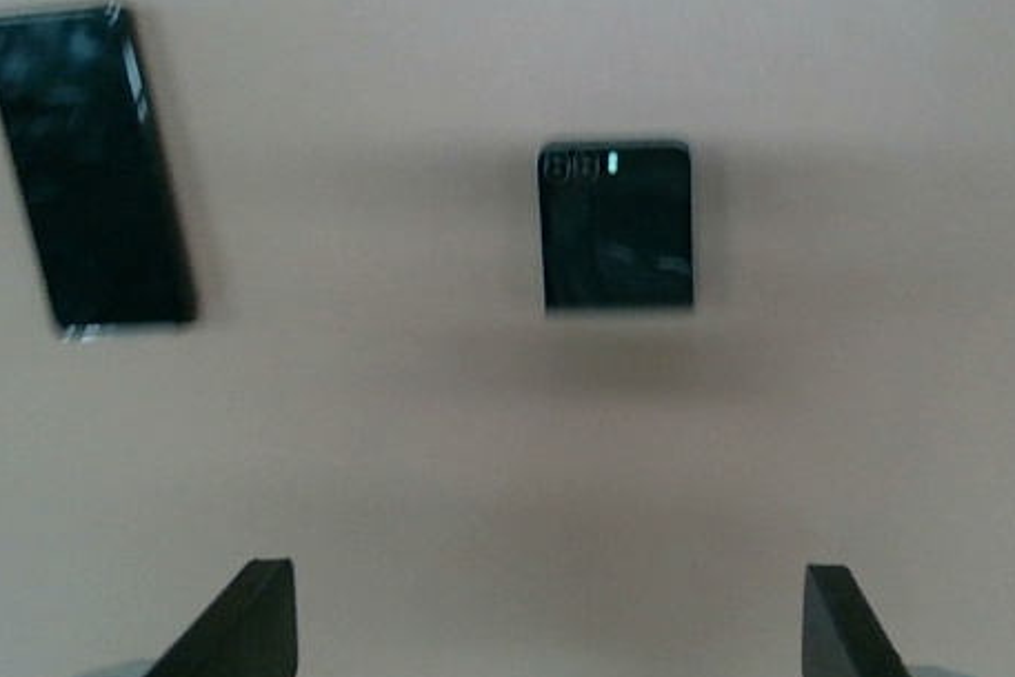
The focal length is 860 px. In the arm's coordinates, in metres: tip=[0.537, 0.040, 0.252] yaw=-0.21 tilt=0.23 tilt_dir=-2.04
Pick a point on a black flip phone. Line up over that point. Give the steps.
Black flip phone: pixel (63, 65)
Going straight down, the gripper lands at: (615, 230)
Offset right in the picture ≈ -0.257 m
Offset up in the picture ≈ 0.076 m
Picture right, in the arm's axes = (cos(yaw), sin(yaw)) = (cos(-0.21), sin(-0.21)) = (0.978, -0.208)
Picture up, in the arm's axes = (-sin(yaw), cos(yaw)) = (0.208, 0.978)
Move = offset right * picture right + offset up * picture up = -0.257 * (0.978, -0.208) + 0.076 * (0.208, 0.978) = (-0.236, 0.128) m
New position = tip + move = (0.537, 0.040) + (-0.236, 0.128) = (0.301, 0.168) m
Distance to move = sqrt((-0.236)^2 + 0.128^2) = 0.268 m
Lined up before moving (within 0.02 m)? 0.268 >= 0.02, so no
